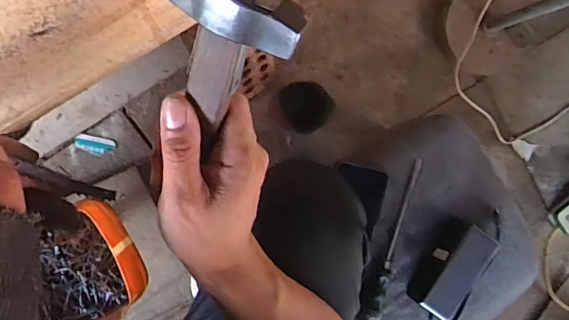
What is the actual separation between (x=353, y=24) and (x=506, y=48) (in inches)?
10.66

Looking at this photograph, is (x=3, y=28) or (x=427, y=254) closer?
(x=3, y=28)

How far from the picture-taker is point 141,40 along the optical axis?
403 millimetres

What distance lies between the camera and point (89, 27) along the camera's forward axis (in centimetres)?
33.7

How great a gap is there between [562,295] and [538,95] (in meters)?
0.419

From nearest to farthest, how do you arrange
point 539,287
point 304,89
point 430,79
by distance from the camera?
point 304,89 < point 430,79 < point 539,287

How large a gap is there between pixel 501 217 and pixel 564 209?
1.042 feet

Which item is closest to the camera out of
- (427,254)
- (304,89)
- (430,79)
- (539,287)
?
(427,254)

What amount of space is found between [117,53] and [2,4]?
4.92 inches

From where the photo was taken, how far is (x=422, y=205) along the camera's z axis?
2.142 feet

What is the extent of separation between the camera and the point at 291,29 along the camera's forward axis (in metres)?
0.228

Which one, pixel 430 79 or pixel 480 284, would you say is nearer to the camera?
pixel 480 284

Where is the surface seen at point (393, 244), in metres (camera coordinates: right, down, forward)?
(0.149, 0.115, 0.652)

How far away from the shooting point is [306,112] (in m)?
0.738

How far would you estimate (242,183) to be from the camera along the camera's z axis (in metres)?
0.302

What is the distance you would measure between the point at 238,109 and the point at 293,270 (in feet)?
0.700

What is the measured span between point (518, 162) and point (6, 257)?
89.3 cm

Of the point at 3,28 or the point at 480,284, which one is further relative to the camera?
the point at 480,284

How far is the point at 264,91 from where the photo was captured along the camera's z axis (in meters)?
0.823

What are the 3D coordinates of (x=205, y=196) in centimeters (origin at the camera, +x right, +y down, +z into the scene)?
(-5.0, 2.3, 30.2)

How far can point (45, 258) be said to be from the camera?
0.423 metres

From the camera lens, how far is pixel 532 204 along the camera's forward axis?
94.3 cm

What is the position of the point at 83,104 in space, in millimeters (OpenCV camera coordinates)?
(-342, -94, 802)
